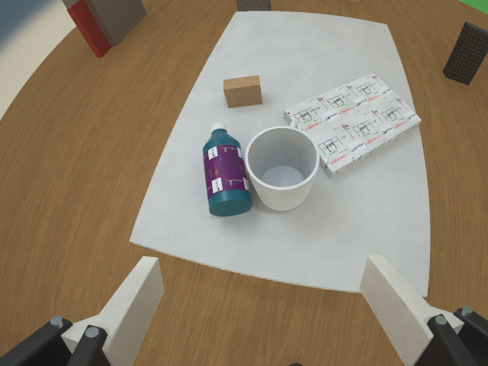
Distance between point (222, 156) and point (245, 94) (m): 0.168
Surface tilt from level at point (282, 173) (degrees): 0
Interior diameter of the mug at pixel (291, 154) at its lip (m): 0.091
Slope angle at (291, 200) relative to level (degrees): 86
